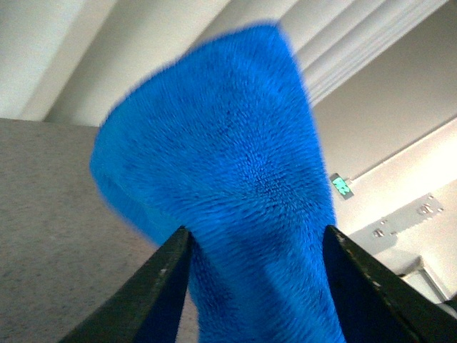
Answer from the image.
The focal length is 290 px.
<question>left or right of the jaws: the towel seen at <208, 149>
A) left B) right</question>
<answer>A</answer>
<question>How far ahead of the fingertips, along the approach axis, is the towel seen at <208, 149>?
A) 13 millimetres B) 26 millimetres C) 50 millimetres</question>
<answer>B</answer>
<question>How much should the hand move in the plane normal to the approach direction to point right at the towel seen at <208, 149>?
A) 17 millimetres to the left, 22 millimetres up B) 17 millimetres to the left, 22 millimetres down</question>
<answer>A</answer>
